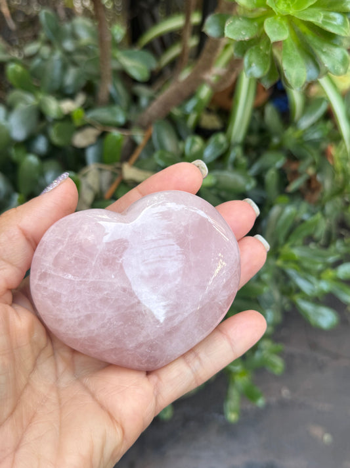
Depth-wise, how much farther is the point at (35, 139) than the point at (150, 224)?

3.0 inches

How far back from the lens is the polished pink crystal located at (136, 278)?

9.1 inches

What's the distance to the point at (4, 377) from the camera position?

8.8 inches

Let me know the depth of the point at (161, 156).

11.3 inches

